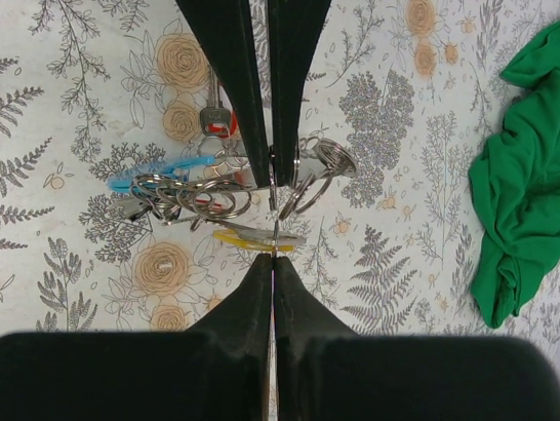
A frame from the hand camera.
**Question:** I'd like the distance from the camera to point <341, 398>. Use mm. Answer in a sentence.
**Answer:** From the viewpoint of this photo, point <341, 398> is 31 mm away.

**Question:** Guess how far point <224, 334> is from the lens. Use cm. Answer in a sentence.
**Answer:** The depth of point <224, 334> is 7.6 cm.

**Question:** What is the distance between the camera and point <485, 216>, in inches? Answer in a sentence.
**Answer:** The camera is separated from point <485, 216> by 17.4 in.

